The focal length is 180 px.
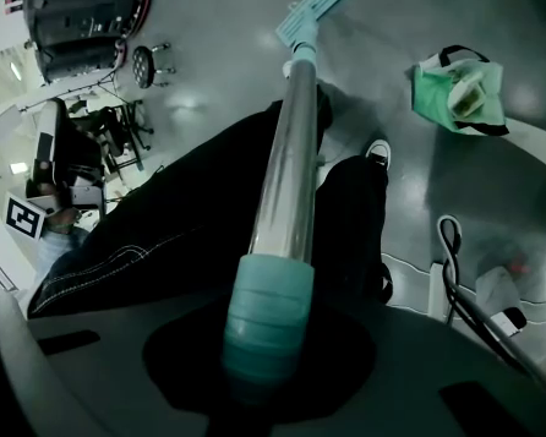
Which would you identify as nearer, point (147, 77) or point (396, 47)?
point (396, 47)

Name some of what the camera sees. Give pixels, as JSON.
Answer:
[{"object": "flat mop", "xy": [289, 142]}]

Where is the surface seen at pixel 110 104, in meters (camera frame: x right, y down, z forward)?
(-2.790, -1.830, 2.127)

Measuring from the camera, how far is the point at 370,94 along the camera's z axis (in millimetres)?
580

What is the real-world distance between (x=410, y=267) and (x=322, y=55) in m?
1.127

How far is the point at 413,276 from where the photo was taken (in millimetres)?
896

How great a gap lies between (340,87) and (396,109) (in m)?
0.241

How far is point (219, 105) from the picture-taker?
1029 millimetres

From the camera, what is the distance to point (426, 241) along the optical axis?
0.766 meters

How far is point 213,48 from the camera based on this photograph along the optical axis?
78.9 cm

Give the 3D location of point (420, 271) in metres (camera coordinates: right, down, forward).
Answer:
(0.790, 0.310, 0.858)

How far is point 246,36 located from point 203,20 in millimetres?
399

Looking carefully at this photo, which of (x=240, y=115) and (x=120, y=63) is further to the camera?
(x=120, y=63)

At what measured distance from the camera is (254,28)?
0.619 m

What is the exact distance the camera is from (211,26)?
700mm

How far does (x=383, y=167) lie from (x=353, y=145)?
17.1 centimetres

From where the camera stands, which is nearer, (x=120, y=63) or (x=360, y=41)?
(x=360, y=41)

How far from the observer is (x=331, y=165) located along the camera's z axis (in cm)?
85.7
